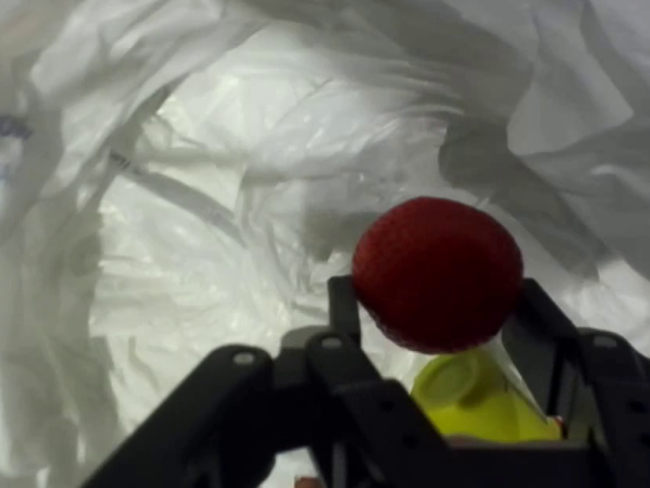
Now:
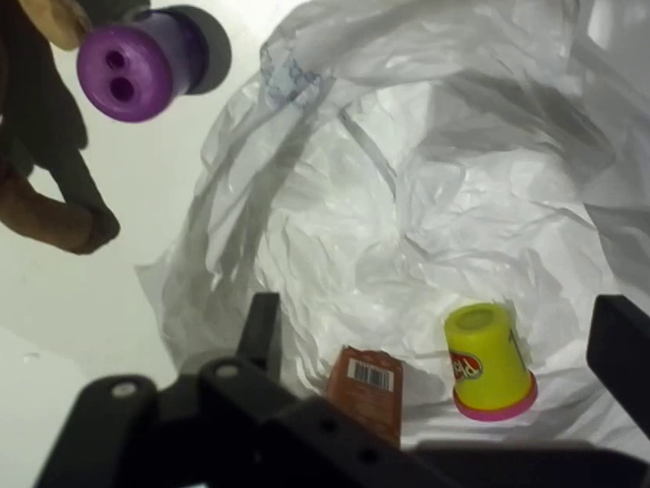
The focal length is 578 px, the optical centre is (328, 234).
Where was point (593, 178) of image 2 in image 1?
[513, 117]
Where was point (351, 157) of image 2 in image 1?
[173, 223]
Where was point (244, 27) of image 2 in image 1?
out of view
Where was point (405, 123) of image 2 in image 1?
[224, 146]
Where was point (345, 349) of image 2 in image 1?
[298, 482]
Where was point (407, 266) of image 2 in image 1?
hidden
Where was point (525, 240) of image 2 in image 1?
hidden
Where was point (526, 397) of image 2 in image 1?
hidden
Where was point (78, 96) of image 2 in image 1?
out of view
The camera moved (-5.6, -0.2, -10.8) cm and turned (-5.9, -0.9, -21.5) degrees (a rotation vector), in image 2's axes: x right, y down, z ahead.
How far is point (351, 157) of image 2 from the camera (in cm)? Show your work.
Match in image 1: (173, 223)
Lens distortion: small
Without the rotation = (173, 223) rotated by (5.9, 0.9, 21.5) degrees = (207, 110)
Parallax in x = 207 - 351 = -144 px
Pixels from centre = 207 - 328 = -121 px
Depth = (focal length · move right - pixels from centre · move ahead) / parallax = (578 · (-5.6) - (-121) · (-10.8)) / (-144) = (-3236.8 - 1306.8) / (-144) = -4543.6 / (-144) = 31.6 cm
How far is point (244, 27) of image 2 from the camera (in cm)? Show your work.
Match in image 1: out of view, so can't triangulate
Depth by eye ≈ 29.8 cm
